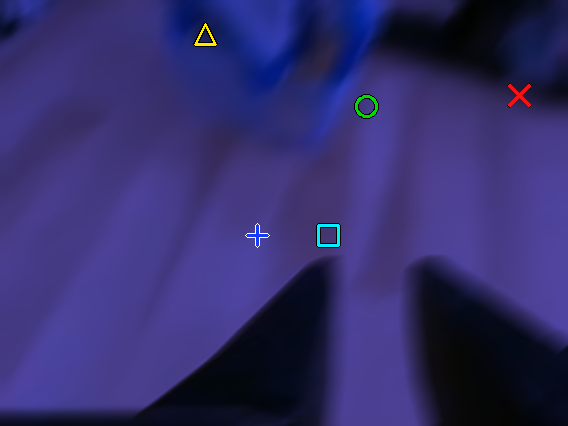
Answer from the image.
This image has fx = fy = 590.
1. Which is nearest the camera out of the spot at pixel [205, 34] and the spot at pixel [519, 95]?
the spot at pixel [205, 34]
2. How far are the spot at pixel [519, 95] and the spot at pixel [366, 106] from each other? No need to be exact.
~16cm
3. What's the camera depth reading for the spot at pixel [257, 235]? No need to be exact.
~36cm
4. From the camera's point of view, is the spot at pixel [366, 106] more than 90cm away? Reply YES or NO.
NO
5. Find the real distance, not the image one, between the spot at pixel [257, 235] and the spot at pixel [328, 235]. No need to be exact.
~4cm
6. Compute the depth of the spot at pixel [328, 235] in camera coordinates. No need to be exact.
~37cm
